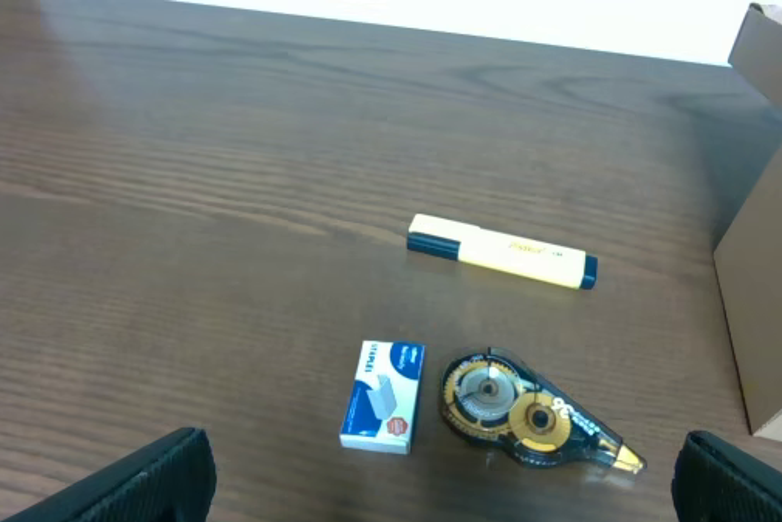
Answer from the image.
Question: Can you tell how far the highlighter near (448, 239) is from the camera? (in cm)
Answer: 30.8

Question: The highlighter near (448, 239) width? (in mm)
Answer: 23

